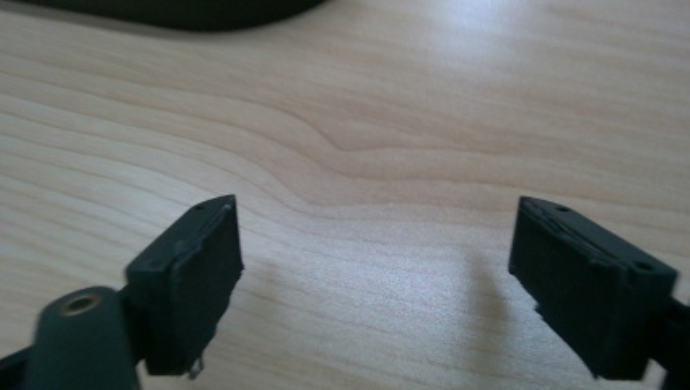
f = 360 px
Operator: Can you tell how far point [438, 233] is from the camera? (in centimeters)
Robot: Approx. 12.0 cm.
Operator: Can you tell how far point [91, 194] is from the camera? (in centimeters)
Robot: Approx. 13.0 cm.
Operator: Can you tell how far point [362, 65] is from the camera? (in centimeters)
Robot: Approx. 15.7 cm.
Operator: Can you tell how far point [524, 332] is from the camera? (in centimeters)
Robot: Approx. 10.4 cm.
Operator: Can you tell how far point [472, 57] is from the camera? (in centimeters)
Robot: Approx. 15.7 cm.
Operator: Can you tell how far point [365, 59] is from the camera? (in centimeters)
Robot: Approx. 15.8 cm.
